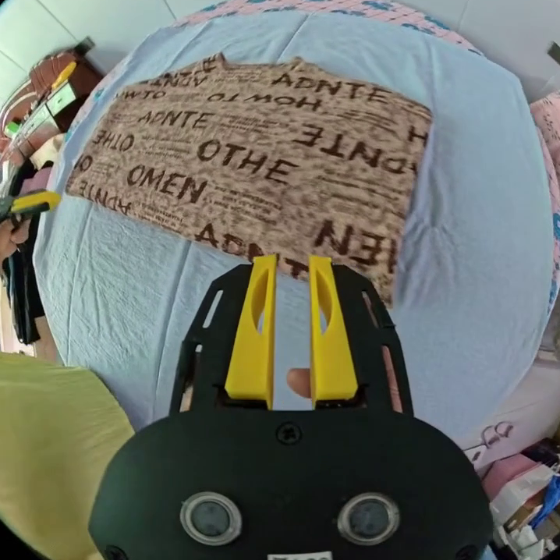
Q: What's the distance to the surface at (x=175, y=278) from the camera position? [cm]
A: About 28.8 centimeters
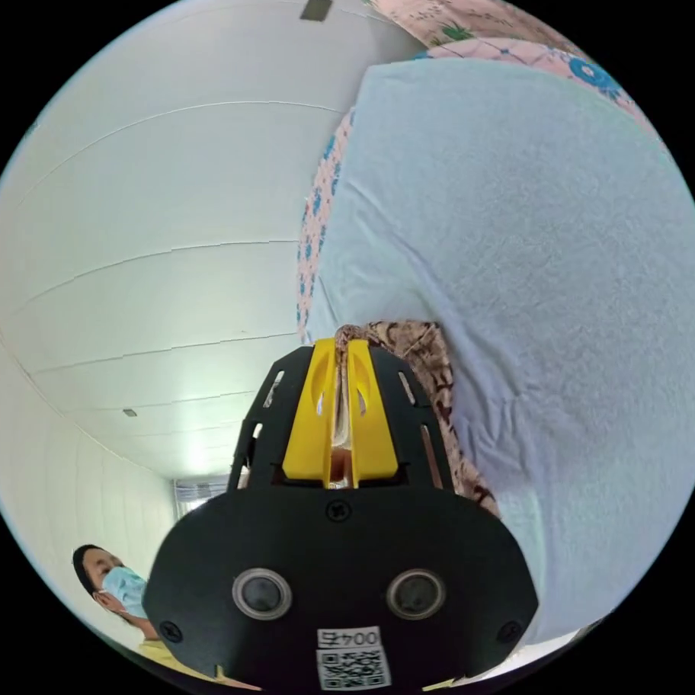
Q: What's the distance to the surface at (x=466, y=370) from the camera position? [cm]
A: About 21.1 centimeters
